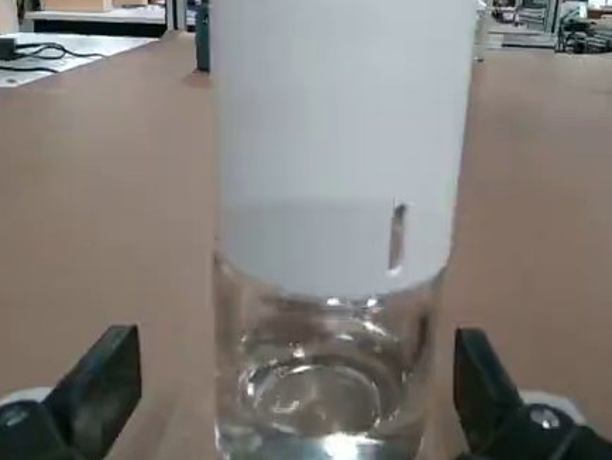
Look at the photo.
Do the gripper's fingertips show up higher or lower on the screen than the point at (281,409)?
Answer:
higher
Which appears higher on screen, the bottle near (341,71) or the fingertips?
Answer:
the bottle near (341,71)
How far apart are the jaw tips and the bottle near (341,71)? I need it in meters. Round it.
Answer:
0.09 m
